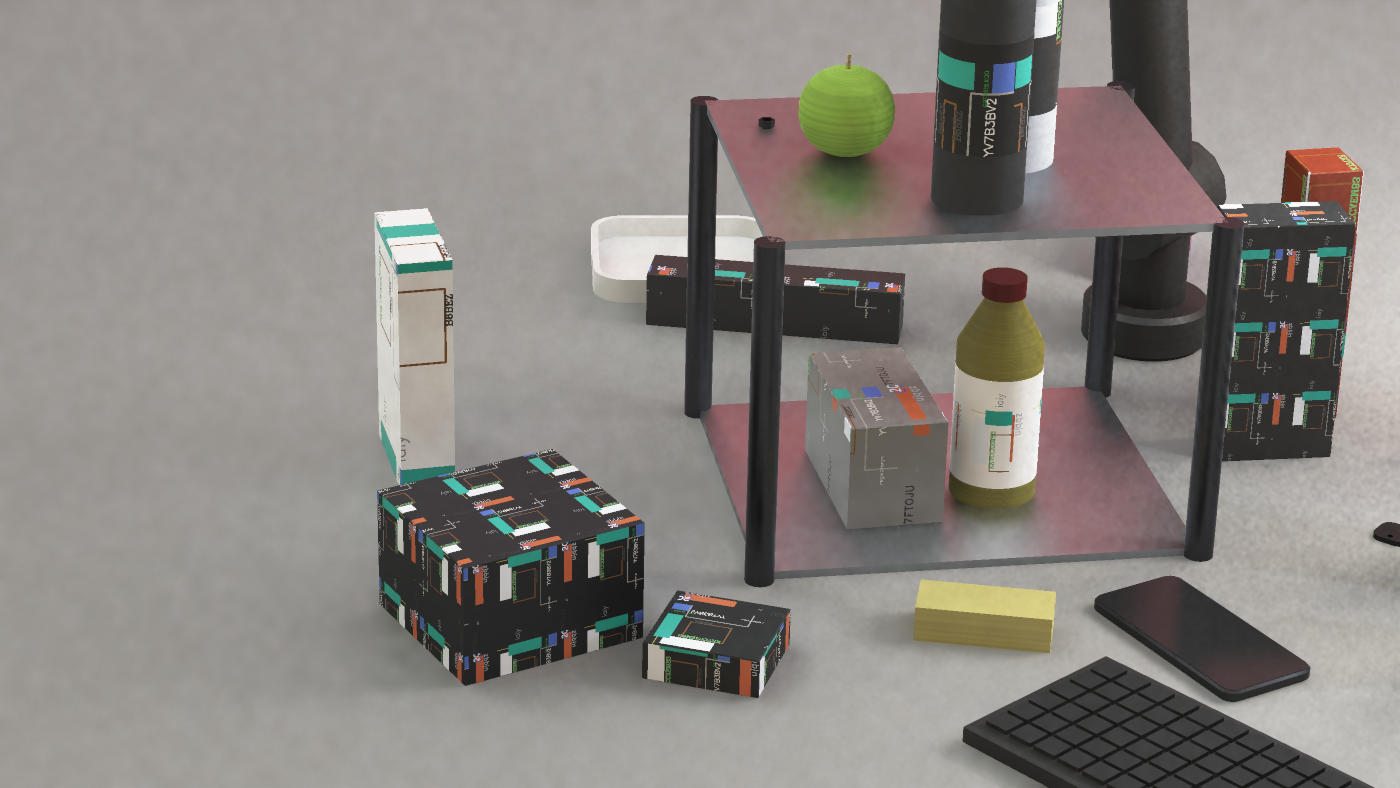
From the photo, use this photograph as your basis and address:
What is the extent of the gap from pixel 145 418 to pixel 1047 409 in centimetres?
64.9

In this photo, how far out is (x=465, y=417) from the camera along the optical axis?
2440 mm

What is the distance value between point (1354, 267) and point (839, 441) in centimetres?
63.3

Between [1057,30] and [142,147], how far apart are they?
3.284ft

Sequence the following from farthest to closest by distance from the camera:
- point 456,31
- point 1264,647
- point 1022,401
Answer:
point 456,31
point 1022,401
point 1264,647

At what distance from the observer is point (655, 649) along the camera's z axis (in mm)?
2093

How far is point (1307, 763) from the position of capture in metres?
1.996

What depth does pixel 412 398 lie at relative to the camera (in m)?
2.299

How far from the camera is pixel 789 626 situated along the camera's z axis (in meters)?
2.139

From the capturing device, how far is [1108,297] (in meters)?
2.457

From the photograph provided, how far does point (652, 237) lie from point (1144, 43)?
47.0 cm

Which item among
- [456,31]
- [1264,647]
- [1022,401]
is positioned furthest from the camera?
[456,31]

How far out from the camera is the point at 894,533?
227.7 centimetres

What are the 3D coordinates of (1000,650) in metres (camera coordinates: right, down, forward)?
(0.190, 0.162, 2.146)

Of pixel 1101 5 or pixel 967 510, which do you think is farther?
pixel 1101 5

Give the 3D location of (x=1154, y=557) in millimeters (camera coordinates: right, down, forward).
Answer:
(303, 109, 2265)

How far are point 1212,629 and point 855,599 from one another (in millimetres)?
230

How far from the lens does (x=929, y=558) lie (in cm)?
224.5

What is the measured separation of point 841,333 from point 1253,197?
475mm

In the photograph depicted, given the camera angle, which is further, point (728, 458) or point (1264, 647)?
point (728, 458)

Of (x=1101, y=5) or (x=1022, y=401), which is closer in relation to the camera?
(x=1022, y=401)

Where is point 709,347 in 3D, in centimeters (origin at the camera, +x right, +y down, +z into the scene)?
(0.7, -3.3, 242.6)

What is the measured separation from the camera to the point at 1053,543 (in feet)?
7.442
